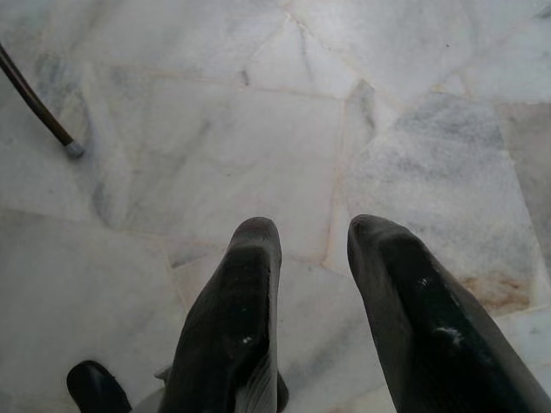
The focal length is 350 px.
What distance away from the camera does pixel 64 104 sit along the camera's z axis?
0.733 metres

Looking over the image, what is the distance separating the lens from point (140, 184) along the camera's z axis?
70.3cm

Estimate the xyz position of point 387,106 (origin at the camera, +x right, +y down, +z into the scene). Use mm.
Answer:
(224, -200, 699)

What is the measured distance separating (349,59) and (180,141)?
0.384 metres

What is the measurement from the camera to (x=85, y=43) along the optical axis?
753mm

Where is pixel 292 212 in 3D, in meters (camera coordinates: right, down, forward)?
(0.033, 0.011, 0.682)

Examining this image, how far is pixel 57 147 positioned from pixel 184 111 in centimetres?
27.4

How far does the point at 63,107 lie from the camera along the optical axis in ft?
2.402

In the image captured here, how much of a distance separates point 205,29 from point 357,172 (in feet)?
1.447

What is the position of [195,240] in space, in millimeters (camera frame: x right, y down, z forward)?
(-156, 65, 684)

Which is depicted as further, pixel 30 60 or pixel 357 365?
pixel 30 60

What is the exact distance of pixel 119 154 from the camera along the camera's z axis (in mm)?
713

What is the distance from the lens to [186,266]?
67.8cm

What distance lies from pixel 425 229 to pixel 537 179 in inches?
9.50

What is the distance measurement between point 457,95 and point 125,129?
26.71 inches

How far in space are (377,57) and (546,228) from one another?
465 millimetres

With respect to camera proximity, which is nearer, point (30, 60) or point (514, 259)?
point (514, 259)

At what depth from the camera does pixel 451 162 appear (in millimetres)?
683

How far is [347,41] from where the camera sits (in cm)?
71.9

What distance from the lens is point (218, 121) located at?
71.1 centimetres
